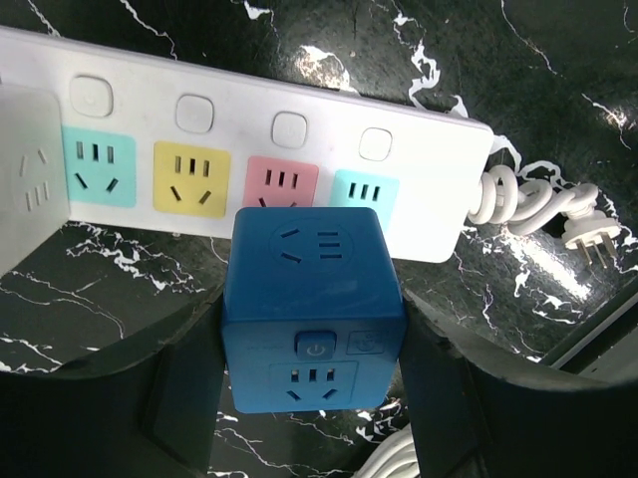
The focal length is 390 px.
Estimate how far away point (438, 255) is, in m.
0.219
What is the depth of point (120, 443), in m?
0.062
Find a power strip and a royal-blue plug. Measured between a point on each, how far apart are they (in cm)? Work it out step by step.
Power strip: pixel (175, 144), depth ~ 17.3 cm
Royal-blue plug: pixel (313, 324), depth ~ 11.8 cm
Gap across the image ~ 9.3 cm
Depth gap = 17.3 - 11.8 = 5.5 cm
Total distance = sqrt(gap across the image**2 + depth gap**2) = sqrt(9.3**2 + 5.5**2) = 10.8 cm
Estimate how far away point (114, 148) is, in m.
0.170
